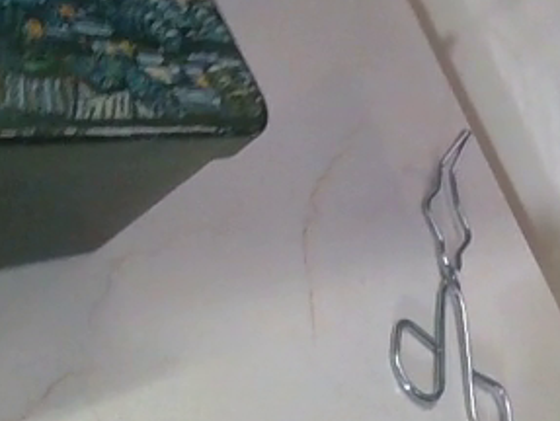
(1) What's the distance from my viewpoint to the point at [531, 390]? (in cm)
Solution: roughly 48.6 cm
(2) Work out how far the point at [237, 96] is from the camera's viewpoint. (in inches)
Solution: roughly 9.3 in
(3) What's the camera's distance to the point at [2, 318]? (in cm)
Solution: roughly 24.6 cm
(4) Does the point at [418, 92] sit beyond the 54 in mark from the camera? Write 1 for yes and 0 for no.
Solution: 0
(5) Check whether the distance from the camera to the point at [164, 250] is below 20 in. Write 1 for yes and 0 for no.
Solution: 1
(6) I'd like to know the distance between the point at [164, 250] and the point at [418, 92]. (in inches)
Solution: roughly 13.1 in
